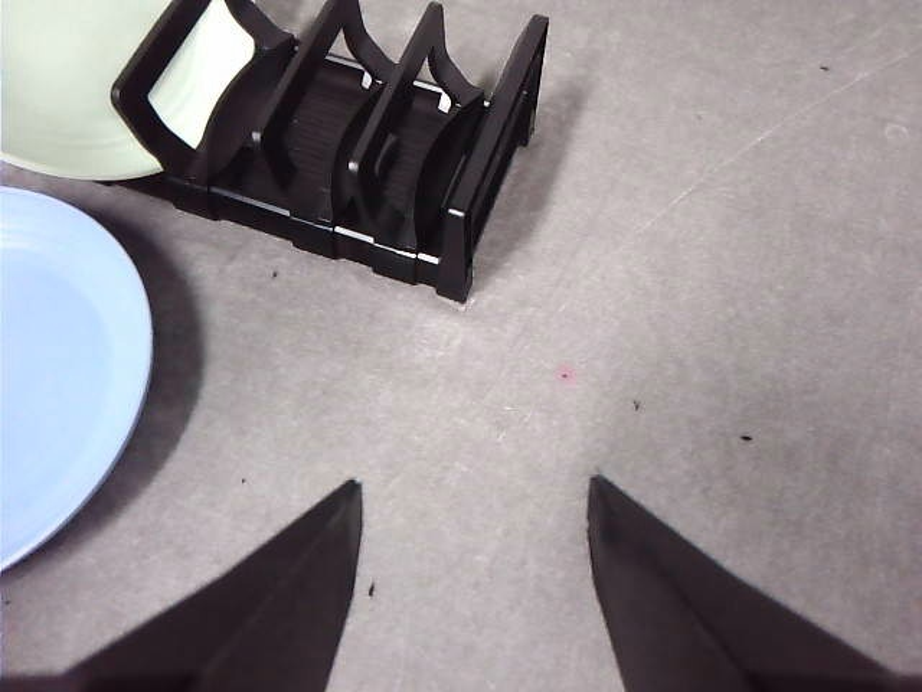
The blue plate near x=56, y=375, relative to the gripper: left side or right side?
left

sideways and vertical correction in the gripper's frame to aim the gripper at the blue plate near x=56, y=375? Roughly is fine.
20 centimeters to the left, then 6 centimeters down

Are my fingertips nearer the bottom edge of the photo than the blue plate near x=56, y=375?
yes

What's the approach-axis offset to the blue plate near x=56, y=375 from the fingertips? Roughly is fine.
18 centimeters

